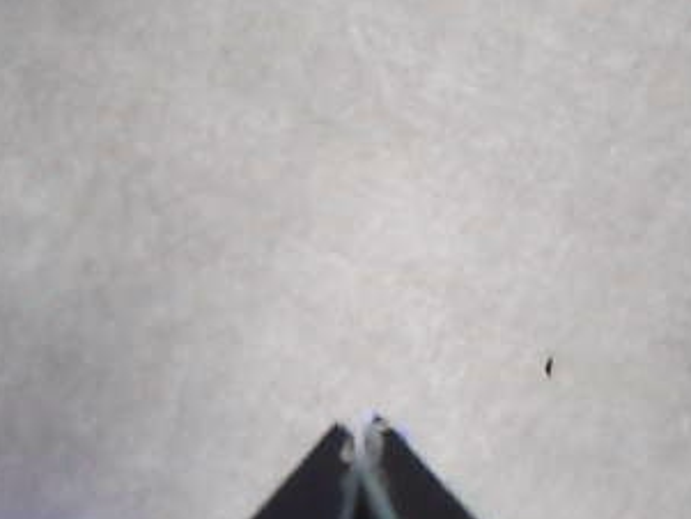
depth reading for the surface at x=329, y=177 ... 362 millimeters
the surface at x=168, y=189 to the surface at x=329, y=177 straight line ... 57 millimeters
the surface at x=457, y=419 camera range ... 343 millimeters
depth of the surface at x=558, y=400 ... 341 millimeters
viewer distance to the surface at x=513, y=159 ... 358 millimeters
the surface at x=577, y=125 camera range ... 358 millimeters
